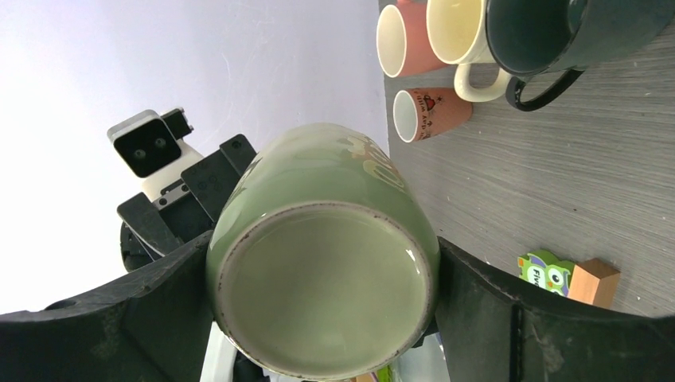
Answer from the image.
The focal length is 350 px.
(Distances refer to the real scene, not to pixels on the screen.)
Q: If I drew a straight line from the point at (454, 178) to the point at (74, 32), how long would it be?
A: Best guess: 69 cm.
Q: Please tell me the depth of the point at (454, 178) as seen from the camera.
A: It's 53 cm away.
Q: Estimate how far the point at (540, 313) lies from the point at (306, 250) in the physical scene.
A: 6 cm or so.
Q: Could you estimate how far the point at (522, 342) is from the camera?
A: About 7 cm.
